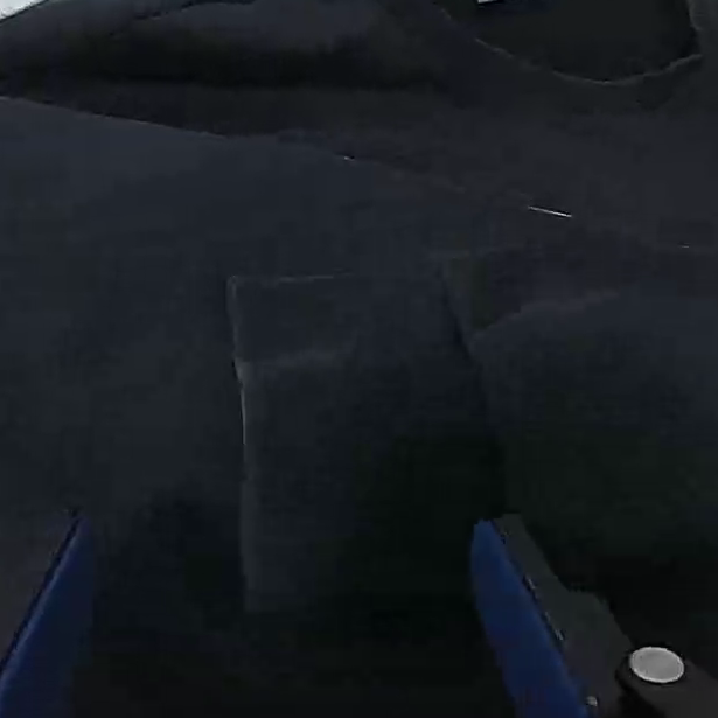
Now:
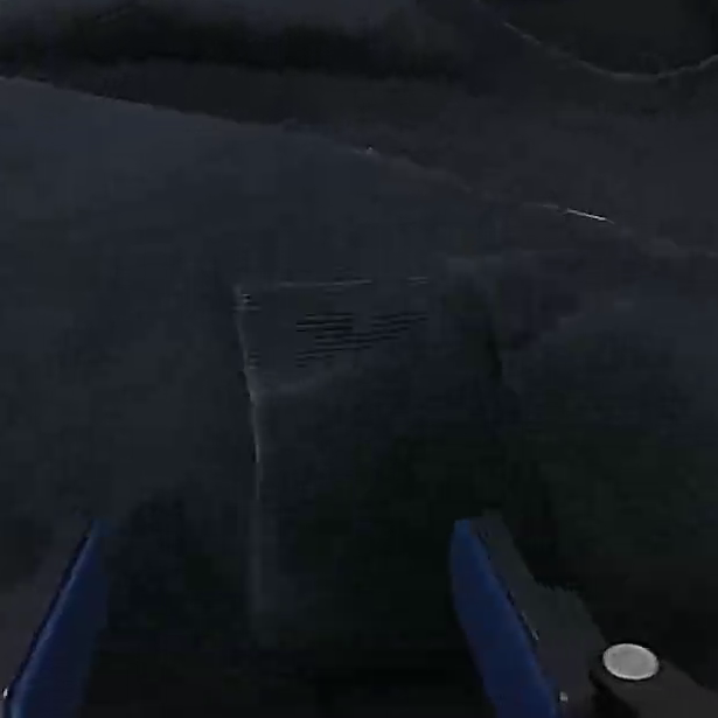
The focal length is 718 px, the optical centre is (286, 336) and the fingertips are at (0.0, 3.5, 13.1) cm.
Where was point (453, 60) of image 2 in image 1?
[433, 72]
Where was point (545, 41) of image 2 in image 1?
[516, 54]
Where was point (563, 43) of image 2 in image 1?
[533, 56]
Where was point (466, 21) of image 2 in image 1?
[439, 37]
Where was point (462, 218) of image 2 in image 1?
[457, 221]
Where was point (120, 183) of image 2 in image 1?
[120, 191]
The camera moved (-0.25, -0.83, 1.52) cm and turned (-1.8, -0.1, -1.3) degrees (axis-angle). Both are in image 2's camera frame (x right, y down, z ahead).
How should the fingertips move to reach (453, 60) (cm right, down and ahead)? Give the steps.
In image 1: (433, 72)
Lens distortion: too large to triangulate
Depth: about 24.4 cm
Right of the camera: about 6.1 cm
Down from the camera: about -10.1 cm
Offset = (right, down, depth) - fingertips = (6.1, -10.1, 24.4) - (0.0, 3.5, 13.1) = (6.1, -13.6, 11.3) cm
Between the fingers? no
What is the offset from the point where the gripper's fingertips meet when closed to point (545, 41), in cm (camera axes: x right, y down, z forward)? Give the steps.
In image 1: (516, 54)
Lens distortion: too large to triangulate
Depth: about 26.0 cm
Right of the camera: about 10.5 cm
Down from the camera: about -12.0 cm
Offset = (right, down, depth) - fingertips = (10.5, -12.0, 26.0) - (0.0, 3.5, 13.1) = (10.5, -15.5, 12.9) cm
Between the fingers? no
